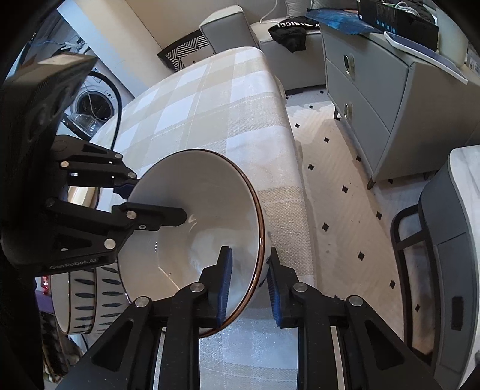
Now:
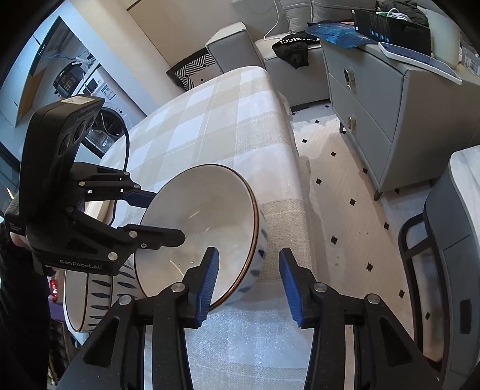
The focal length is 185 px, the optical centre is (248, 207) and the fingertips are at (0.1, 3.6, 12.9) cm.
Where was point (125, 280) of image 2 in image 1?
[110, 276]
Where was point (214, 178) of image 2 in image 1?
[202, 164]
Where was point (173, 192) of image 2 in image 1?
[157, 178]
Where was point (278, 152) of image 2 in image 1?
[275, 135]
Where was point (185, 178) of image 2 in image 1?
[171, 163]
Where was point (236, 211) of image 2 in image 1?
[230, 200]
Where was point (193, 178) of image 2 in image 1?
[180, 163]
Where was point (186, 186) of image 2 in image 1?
[173, 171]
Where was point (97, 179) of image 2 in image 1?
[83, 160]
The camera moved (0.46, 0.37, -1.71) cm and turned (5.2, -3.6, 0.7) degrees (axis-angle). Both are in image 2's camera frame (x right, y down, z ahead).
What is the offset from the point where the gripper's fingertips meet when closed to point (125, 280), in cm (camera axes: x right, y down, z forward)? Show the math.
In image 1: (110, 276)
Lens distortion: large, but it has little effect on this depth
With the camera's turn undone = (110, 276) rotated by (-5.2, 3.6, -0.7) degrees = (123, 294)
Disparity in y = 294 - 280 = 14 px
Pixels from centre = 294 - 207 = 87 px
Depth = (focal length * move down - pixels from centre * move ahead) / disparity = (185 * 0.37 - 87 * (-1.71)) / 14 = (68.45 - (-148.77)) / 14 = 217.22 / 14 = 15.5 cm
Right of the camera ≈ -13.3 cm
Down from the camera ≈ 7.8 cm
From the fingertips = (right, down, depth) - fingertips = (-13.3, 7.8, 15.5) - (0.1, 3.6, 12.9) = (-13.4, 4.2, 2.6) cm
Would the fingertips close on that exact spot? no
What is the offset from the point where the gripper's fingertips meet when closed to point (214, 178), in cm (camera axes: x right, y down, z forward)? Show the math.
In image 1: (202, 164)
Lens distortion: small
With the camera's turn undone = (202, 164) rotated by (-5.2, 3.6, -0.7) degrees = (214, 182)
Disparity in y = 182 - 178 = 4 px, too small to triangulate
Estimated depth ≈ 14.1 cm
Right of the camera = (x - centre x) * depth / focal length = (214 - 248) * 14.1 / 185 = -2.6 cm
Down from the camera = (y - centre y) * depth / focal length = (178 - 207) * 14.1 / 185 = -2.2 cm
From the fingertips = (right, down, depth) - fingertips = (-2.6, -2.2, 14.1) - (0.1, 3.6, 12.9) = (-2.7, -5.8, 1.2) cm
Would the fingertips close on that exact spot? no
